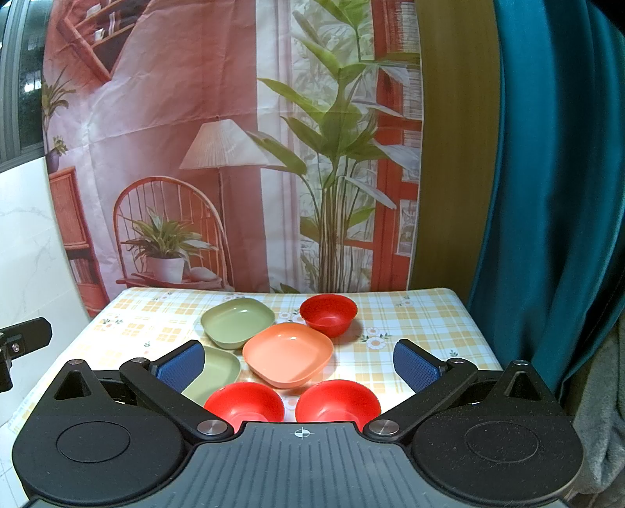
| camera depth of point 258,287 | 33.9 inches |
| camera range to point 135,269 | 35.0 inches |
| Euclidean point 91,464–point 135,269 | 39.3 inches |
| range point 389,48 to point 512,353 | 27.6 inches |
| point 389,48 range from camera | 20.0 inches |
| greater camera distance (point 91,464, point 512,353) | point 512,353 |
| measured distance point 190,227 to point 258,287 | 10.5 inches |
| distance camera to point 190,227 | 31.1 inches |
